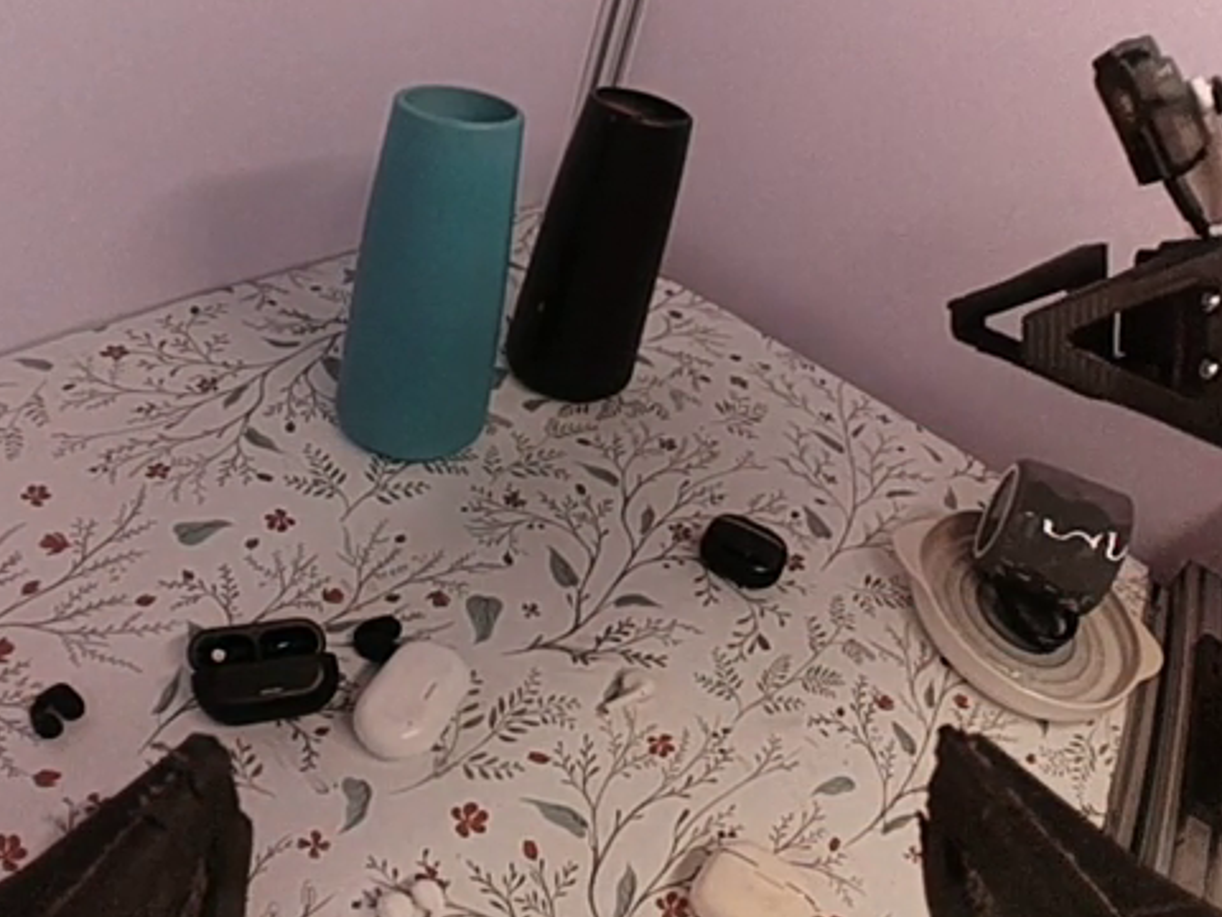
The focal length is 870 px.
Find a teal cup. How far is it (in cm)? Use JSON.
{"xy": [434, 250], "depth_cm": 45.4}
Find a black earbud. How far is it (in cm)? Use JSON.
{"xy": [62, 706], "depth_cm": 31.1}
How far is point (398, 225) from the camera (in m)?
0.452
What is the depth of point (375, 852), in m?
0.311
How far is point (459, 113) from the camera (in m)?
0.469
